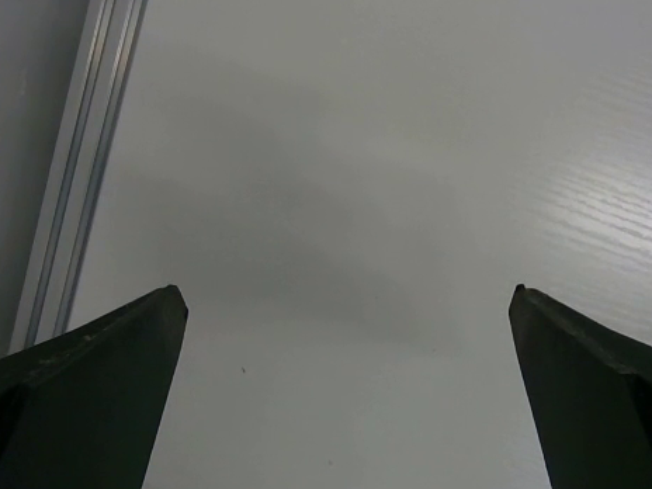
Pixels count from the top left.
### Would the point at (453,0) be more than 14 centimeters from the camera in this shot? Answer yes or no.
yes

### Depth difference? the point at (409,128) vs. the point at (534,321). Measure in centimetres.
15.2

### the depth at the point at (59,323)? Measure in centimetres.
34.5

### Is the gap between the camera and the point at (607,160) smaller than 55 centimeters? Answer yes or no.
yes

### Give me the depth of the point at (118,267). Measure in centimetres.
32.3

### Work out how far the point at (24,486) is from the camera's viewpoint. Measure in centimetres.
8.4

